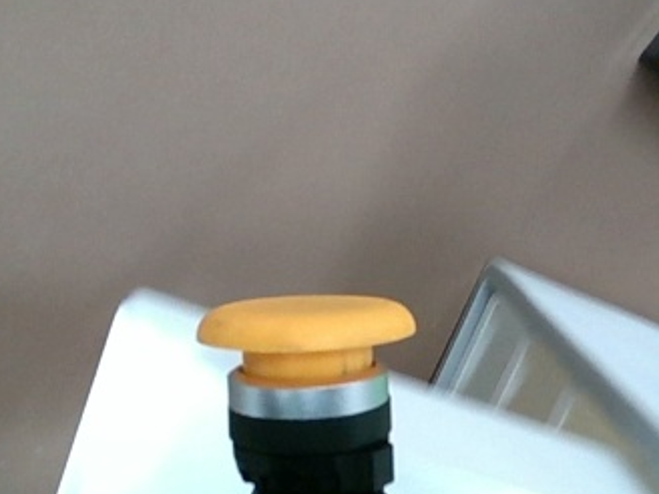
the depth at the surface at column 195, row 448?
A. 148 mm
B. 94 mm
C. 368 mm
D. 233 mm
D.
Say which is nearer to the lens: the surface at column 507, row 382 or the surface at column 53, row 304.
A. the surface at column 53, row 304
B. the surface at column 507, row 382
B.
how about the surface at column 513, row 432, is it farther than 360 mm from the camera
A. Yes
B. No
B.
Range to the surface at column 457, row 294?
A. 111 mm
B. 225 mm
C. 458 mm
C.
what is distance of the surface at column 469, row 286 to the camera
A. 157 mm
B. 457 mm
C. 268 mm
B.
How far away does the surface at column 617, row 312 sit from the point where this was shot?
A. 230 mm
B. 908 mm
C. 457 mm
C.
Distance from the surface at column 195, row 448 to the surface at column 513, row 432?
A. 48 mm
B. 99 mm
B.
